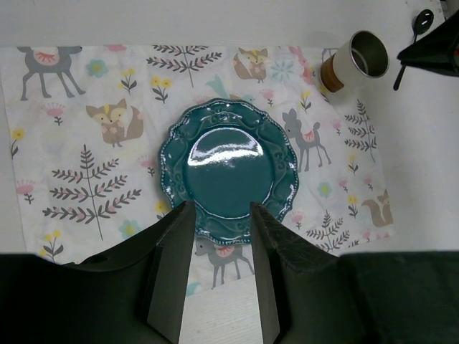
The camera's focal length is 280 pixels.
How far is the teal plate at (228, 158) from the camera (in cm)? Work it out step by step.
True size ~ 19.6 cm
Edge pixels: (173, 207), (283, 131)
Size in the image = sqrt((283 - 173)**2 + (207 - 131)**2) = 134 px
Distance from the camera = focal length * true size / size in the image = 280 * 19.6 / 134 = 41.0 cm
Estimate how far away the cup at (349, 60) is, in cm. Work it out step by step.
True size ~ 6.6 cm
Edge pixels: (339, 49), (367, 79)
Size in the image = sqrt((367 - 339)**2 + (79 - 49)**2) = 41 px
Distance from the camera = focal length * true size / size in the image = 280 * 6.6 / 41 = 45.1 cm
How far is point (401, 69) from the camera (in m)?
0.56
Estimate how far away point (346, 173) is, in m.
0.48
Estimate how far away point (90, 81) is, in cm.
36.2
